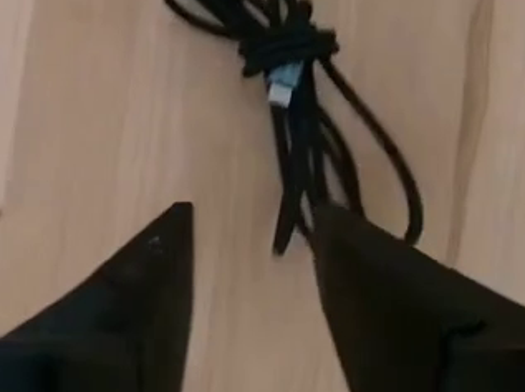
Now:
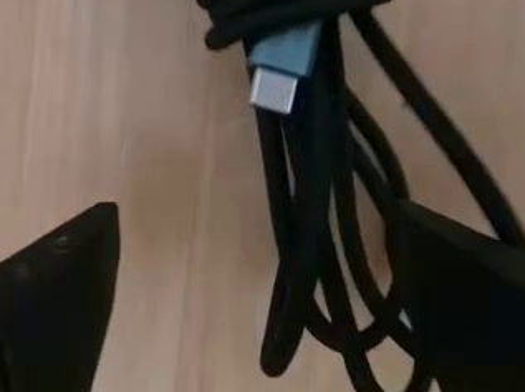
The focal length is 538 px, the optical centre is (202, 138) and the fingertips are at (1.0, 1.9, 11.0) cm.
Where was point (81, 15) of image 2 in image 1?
[161, 64]
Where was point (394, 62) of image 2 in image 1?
[344, 86]
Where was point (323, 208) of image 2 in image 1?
[305, 161]
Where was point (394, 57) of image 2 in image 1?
[344, 83]
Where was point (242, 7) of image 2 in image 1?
[264, 52]
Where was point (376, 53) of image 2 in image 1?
[334, 80]
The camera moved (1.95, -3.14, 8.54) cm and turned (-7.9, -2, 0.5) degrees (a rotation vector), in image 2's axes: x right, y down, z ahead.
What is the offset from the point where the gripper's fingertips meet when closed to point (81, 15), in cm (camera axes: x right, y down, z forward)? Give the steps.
Match in image 1: (161, 64)
Lens distortion: small
Corrected for the turn = (161, 64) rotated by (7.9, 2, -0.5) degrees = (178, -13)
Parallax in x = 178 − 81 = 97 px
Pixels from centre = 178 − 202 = -24 px
Depth = (focal length × move right − pixels from centre × move ahead) / parallax = (538 × 1.95 − (-24) × 8.54) / 97 = (1049.1 − (-204.96)) / 97 = 1254.06 / 97 = 12.9 cm
Right of the camera = (x − centre x) × depth / focal length = (81 − 202) × 12.9 / 538 = -2.9 cm
Down from the camera = (y − centre y) × depth / focal length = (15 − 138) × 12.9 / 538 = -2.9 cm
From the fingertips = (right, down, depth) − fingertips = (-2.9, -2.9, 12.9) − (1.0, 1.9, 11.0) = (-3.9, -4.8, 1.9) cm
Would the fingertips close on that exact spot? no
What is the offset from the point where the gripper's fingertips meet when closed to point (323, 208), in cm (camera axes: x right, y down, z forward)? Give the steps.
Match in image 1: (305, 161)
Lens distortion: small
Corrected for the turn = (305, 161) rotated by (7.9, 2, -0.5) degrees = (325, 86)
Parallax in y = 86 − 208 = -122 px
Pixels from centre = 86 − 138 = -52 px
Depth = (focal length × move down − pixels from centre × move ahead) / parallax = (538 × (-3.14) − (-52) × 8.54) / (-122) = (-1689.32 − (-444.08)) / (-122) = -1245.24 / (-122) = 10.2 cm
Right of the camera = (x − centre x) × depth / focal length = (323 − 202) × 10.2 / 538 = 2.3 cm
Down from the camera = (y − centre y) × depth / focal length = (208 − 138) × 10.2 / 538 = 1.3 cm
From the fingertips = (right, down, depth) − fingertips = (2.3, 1.3, 10.2) − (1.0, 1.9, 11.0) = (1.3, -0.6, -0.8) cm
Would the fingertips close on that exact spot? yes
